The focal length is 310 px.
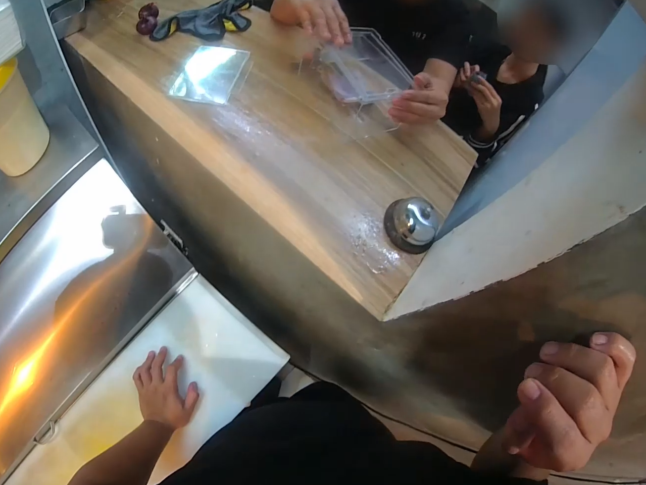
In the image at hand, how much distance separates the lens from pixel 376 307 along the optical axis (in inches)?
14.77

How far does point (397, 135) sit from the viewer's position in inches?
19.25

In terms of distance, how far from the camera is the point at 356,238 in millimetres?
402

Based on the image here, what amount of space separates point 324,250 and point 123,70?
0.509 meters

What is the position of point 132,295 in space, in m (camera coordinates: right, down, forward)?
(-0.394, 0.115, 0.541)

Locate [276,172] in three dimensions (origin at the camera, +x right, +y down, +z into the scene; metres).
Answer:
(-0.062, -0.096, 0.409)

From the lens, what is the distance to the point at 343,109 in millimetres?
477

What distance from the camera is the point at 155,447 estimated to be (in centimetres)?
42.9

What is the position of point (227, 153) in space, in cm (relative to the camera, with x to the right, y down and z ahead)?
(-13.3, -12.5, 40.1)

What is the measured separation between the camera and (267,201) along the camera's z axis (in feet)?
1.281

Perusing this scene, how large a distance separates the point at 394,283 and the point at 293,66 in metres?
0.419

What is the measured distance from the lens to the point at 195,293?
0.629 metres

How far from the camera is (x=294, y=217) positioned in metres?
0.393

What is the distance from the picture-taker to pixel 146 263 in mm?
539
